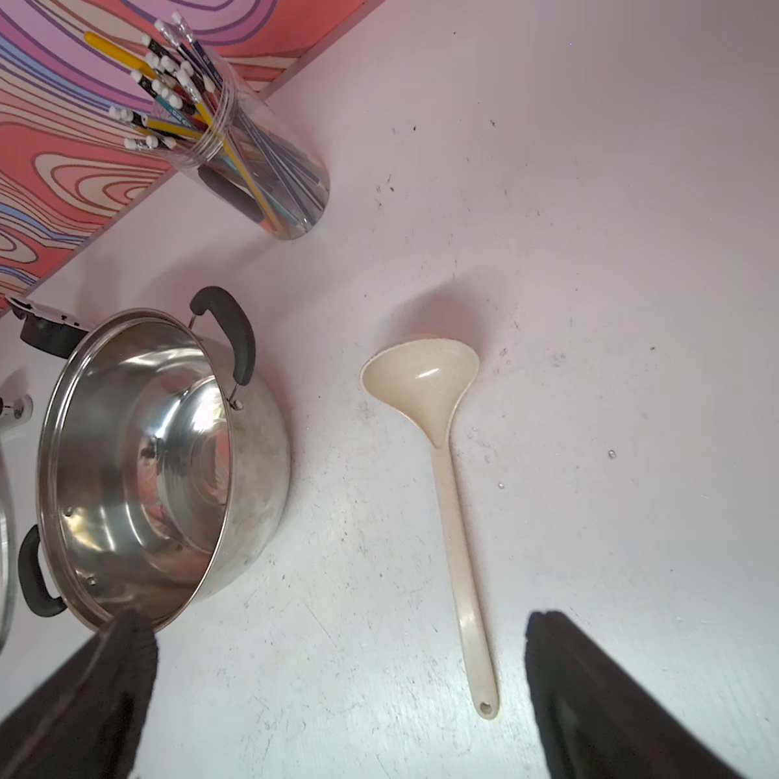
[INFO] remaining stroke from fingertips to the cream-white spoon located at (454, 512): 211 mm
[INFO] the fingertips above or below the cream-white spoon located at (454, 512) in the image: below
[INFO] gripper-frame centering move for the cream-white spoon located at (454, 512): 84 mm to the right, 152 mm down
